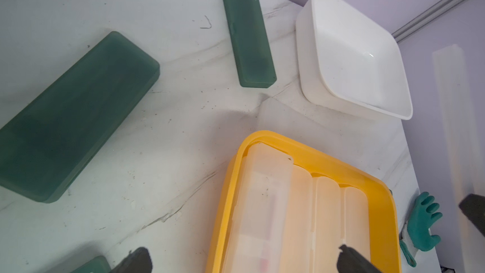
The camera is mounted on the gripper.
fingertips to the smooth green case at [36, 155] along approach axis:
0.103 m
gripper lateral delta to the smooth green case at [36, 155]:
0.209 m to the left
